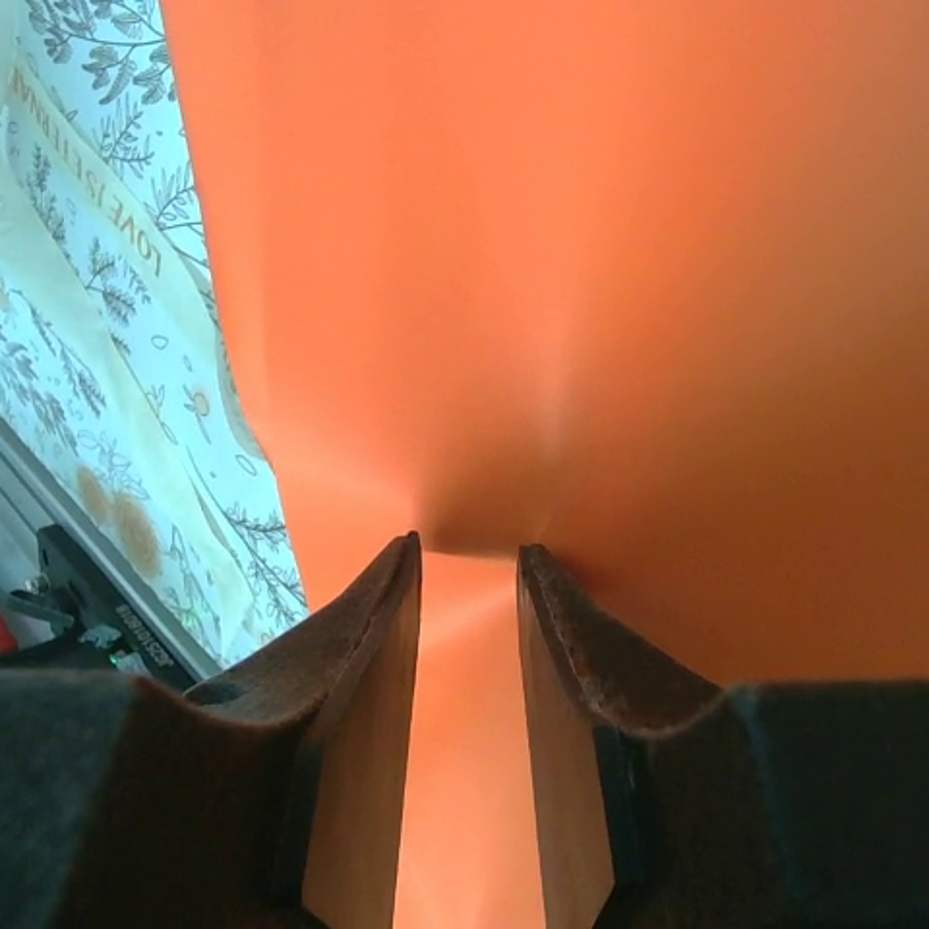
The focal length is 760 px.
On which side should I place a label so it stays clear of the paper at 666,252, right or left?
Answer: left
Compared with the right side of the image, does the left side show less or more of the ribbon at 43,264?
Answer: more
